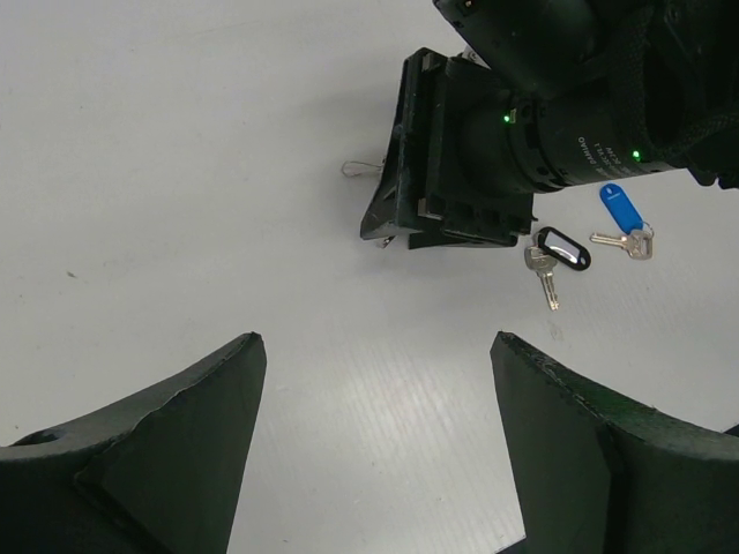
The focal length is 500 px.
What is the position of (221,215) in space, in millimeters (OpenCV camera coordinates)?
(-107, -45, 365)

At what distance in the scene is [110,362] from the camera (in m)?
0.325

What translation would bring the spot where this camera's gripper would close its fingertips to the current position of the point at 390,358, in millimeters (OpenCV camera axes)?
(12, 36, 198)

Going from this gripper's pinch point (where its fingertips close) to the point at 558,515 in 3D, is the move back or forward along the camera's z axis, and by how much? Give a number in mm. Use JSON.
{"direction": "back", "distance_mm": 55}

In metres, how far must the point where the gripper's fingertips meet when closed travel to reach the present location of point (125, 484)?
0.088

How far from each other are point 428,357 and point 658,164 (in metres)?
0.205

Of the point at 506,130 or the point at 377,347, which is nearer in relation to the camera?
the point at 506,130

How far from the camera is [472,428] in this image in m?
0.339

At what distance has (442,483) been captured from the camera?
32.5cm

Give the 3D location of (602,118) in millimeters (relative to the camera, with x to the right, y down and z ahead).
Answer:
(90, -61, 190)

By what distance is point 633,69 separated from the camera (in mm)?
167

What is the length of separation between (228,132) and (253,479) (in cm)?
25.1

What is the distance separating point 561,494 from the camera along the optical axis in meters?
0.093

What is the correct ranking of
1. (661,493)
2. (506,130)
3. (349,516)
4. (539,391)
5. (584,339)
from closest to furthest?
(661,493)
(539,391)
(506,130)
(349,516)
(584,339)

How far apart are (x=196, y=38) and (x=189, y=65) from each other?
1.07 inches

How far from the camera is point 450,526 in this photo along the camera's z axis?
1.041 ft

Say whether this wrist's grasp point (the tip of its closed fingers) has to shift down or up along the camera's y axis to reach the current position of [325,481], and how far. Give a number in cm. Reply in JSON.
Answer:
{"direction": "down", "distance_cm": 11.0}

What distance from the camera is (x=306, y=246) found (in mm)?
365

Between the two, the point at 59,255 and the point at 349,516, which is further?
the point at 59,255

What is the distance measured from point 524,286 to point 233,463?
11.87 inches

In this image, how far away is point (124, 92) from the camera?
38.7 centimetres

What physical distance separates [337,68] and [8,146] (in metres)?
0.251

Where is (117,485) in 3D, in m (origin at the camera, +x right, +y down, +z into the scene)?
(-0.034, 0.028, 0.068)

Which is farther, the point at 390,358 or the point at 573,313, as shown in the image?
the point at 573,313

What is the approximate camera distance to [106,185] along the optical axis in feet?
1.186

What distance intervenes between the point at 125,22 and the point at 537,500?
0.457 metres

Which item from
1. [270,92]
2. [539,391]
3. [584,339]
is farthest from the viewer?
[270,92]
